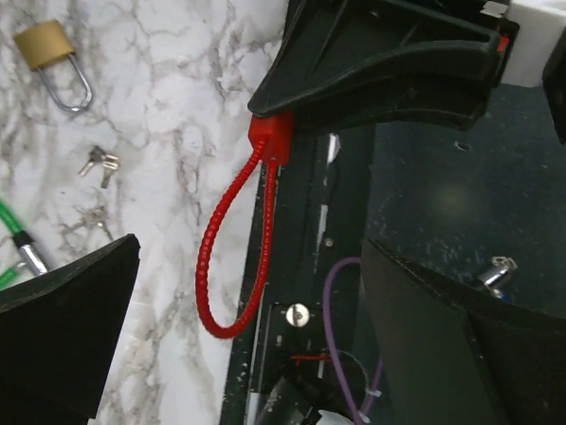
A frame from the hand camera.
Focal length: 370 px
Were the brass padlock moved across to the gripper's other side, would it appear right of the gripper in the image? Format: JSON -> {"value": "yes"}
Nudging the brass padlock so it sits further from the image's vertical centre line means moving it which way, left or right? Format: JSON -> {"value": "left"}
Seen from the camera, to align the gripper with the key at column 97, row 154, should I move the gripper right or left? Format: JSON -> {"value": "left"}
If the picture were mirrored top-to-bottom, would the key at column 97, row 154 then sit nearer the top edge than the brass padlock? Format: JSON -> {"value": "yes"}
